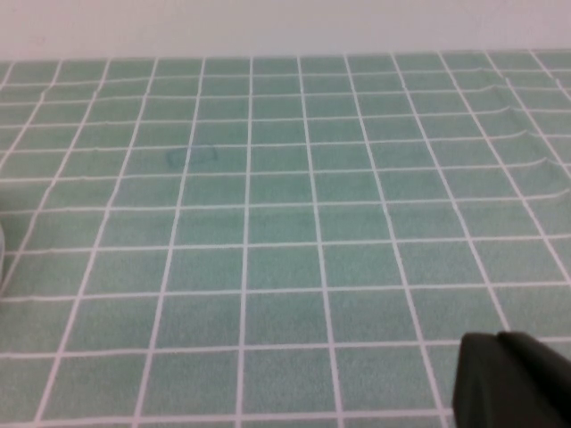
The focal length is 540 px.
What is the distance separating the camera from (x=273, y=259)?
339 millimetres

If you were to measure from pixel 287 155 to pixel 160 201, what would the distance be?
10.6cm

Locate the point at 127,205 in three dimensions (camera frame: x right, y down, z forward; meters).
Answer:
(-0.106, -0.010, 0.379)

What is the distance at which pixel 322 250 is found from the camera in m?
0.345

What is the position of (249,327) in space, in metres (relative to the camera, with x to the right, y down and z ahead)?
(-0.016, 0.060, 0.301)

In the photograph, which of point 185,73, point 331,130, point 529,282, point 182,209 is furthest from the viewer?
point 185,73

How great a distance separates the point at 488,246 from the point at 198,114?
258 millimetres

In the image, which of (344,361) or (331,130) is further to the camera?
(331,130)

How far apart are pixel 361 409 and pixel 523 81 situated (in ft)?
1.205

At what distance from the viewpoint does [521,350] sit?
0.102 metres

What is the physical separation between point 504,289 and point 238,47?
347mm

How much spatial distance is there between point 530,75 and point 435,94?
0.098 metres

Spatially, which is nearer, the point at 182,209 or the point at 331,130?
the point at 182,209

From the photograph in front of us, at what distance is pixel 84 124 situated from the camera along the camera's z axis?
0.455 m

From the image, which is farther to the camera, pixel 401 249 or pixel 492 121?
pixel 492 121

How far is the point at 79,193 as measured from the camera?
0.389 meters

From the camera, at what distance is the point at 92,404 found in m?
0.268

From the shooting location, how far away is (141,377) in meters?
0.279

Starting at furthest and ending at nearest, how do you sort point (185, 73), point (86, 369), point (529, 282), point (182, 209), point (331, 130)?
1. point (185, 73)
2. point (331, 130)
3. point (182, 209)
4. point (529, 282)
5. point (86, 369)

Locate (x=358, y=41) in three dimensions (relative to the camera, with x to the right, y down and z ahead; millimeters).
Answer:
(78, -176, 532)

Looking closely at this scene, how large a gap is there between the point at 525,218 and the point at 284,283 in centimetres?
17.2

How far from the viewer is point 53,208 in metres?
0.378

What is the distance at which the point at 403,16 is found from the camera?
0.516 metres
